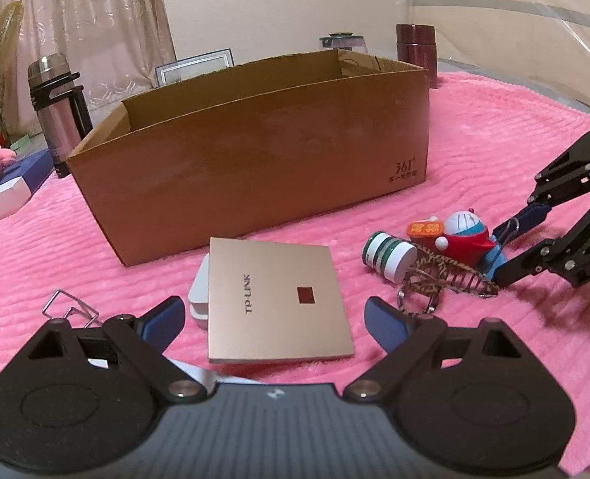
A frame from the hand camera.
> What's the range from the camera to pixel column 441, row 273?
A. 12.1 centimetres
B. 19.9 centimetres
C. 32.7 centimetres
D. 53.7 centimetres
B
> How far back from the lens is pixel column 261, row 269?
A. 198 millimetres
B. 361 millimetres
A
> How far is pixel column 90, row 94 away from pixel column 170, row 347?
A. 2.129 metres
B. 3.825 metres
A
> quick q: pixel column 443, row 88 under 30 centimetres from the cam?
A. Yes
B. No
B
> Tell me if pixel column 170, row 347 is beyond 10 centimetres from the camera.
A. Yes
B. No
A
